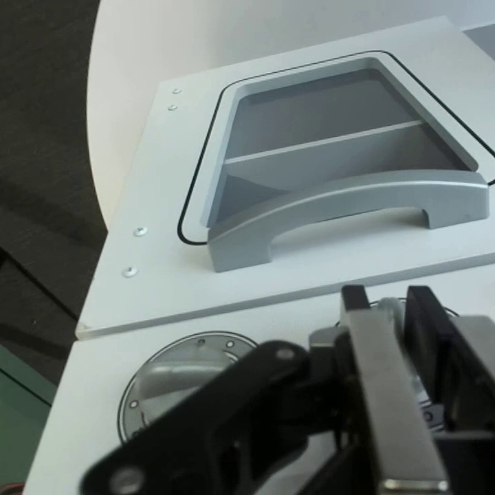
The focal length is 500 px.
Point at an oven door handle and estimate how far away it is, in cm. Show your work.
Pixel: (347, 200)
Opposite edges: (209, 240), (486, 184)
Apparent size = sqrt((486 - 209)**2 + (240 - 184)**2) = 283 px
Physical size ~ 11.9 cm
Depth = focal length * physical size / apparent size = 500 * 11.9 / 283 = 21.0 cm
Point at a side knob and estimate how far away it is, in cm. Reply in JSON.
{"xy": [177, 375], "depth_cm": 17.1}
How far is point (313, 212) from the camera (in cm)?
21.2
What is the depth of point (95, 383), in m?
0.19
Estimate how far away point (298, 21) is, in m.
0.47
